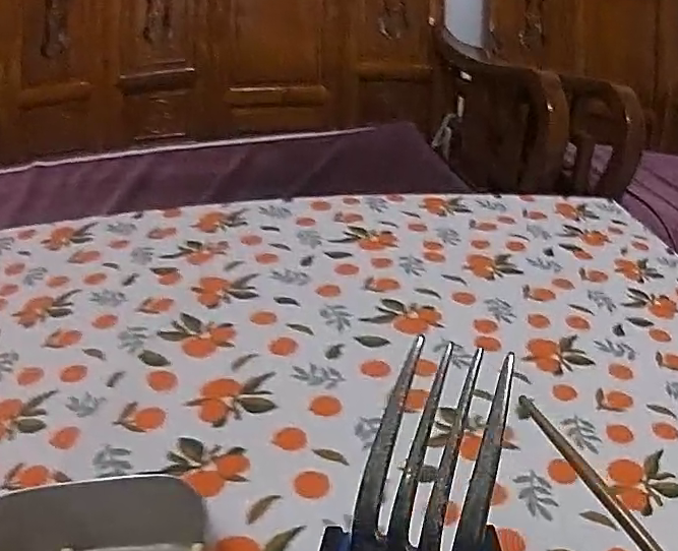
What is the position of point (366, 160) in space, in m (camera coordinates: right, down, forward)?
(0.047, -0.212, 1.133)

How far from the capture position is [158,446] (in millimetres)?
374

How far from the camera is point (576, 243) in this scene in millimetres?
649

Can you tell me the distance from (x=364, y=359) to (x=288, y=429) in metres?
0.091

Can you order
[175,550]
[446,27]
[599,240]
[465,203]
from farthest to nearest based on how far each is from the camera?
[446,27]
[465,203]
[599,240]
[175,550]

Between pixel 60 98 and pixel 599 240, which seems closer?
pixel 599 240

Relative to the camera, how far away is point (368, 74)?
1.289 meters

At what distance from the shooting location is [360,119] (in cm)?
130.8

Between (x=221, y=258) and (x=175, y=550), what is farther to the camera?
(x=221, y=258)

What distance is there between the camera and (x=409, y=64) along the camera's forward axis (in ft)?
4.248

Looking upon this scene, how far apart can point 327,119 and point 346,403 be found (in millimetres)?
976

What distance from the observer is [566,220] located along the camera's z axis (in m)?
0.705

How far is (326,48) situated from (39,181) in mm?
629

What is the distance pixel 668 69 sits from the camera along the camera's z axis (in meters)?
1.367

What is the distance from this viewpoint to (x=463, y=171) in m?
1.120

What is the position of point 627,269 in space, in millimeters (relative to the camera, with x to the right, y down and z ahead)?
(298, -14, 604)

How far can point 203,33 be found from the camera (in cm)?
121.5

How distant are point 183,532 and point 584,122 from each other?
0.888 m

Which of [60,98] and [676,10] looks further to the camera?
[676,10]

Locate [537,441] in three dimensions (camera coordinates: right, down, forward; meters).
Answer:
(0.130, 0.107, 0.385)

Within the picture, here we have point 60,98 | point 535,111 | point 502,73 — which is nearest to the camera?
point 535,111

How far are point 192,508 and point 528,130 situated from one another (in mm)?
757

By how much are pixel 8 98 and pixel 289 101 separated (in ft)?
1.989
